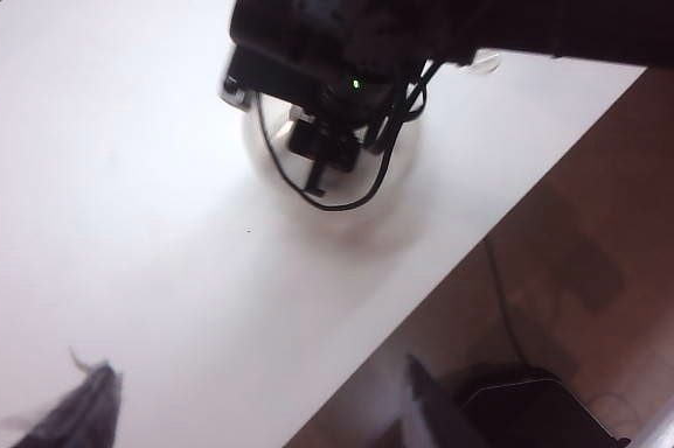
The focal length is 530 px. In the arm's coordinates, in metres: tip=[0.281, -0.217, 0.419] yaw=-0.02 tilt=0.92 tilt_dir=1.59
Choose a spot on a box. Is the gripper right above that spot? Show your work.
Box: pixel (405, 162)
Spot straight below the gripper: (314, 398)
Error right in the picture: about 0.087 m
Error up in the picture: about 0.214 m
Picture right, in the arm's axes = (cos(yaw), sin(yaw)) = (cos(-0.02), sin(-0.02)) = (1.000, -0.020)
Picture up, in the arm's axes = (-sin(yaw), cos(yaw)) = (0.020, 1.000)
Move = error right * picture right + error up * picture up = 0.087 * (1.000, -0.020) + 0.214 * (0.020, 1.000) = (0.091, 0.212) m
New position = tip + move = (0.281, -0.217) + (0.091, 0.212) = (0.372, -0.005) m
Distance to move = sqrt(0.091^2 + 0.212^2) = 0.231 m
Lined up (within 0.02 m)? 0.231 >= 0.02, so no
